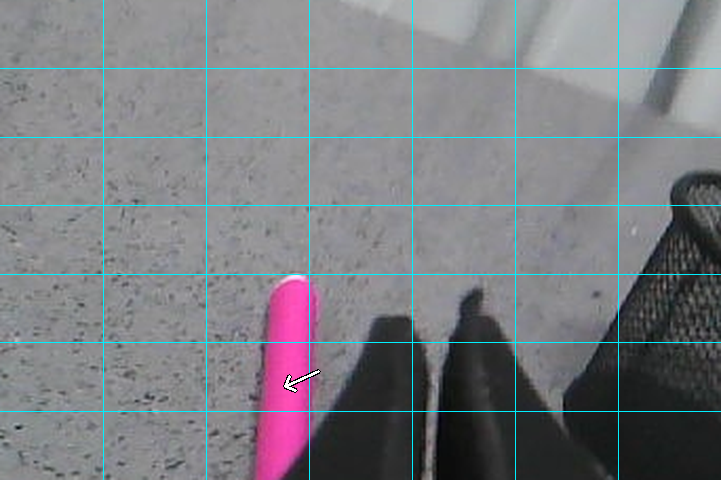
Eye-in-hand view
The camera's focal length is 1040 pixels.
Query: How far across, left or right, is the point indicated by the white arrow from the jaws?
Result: 1.7 in left
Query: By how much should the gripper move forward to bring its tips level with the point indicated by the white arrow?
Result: roughly 6.4 in
